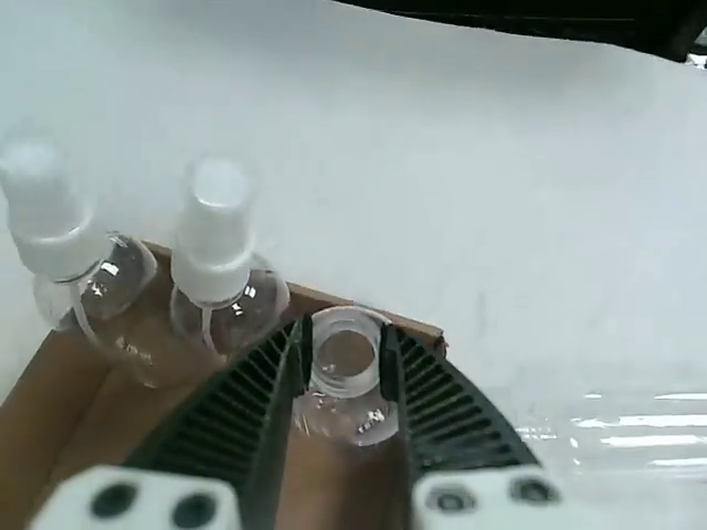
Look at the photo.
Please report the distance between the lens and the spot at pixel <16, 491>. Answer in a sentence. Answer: Measured from the camera, the spot at pixel <16, 491> is 0.202 m away.
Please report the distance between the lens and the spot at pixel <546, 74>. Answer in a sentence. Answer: Measured from the camera, the spot at pixel <546, 74> is 0.320 m away.
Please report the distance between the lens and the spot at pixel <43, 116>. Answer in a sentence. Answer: Measured from the camera, the spot at pixel <43, 116> is 0.334 m away.
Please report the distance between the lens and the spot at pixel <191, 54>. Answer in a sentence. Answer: Measured from the camera, the spot at pixel <191, 54> is 0.354 m away.
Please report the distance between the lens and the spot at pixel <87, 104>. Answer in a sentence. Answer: Measured from the camera, the spot at pixel <87, 104> is 0.337 m away.
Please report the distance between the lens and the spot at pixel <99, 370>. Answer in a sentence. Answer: Measured from the camera, the spot at pixel <99, 370> is 0.235 m away.
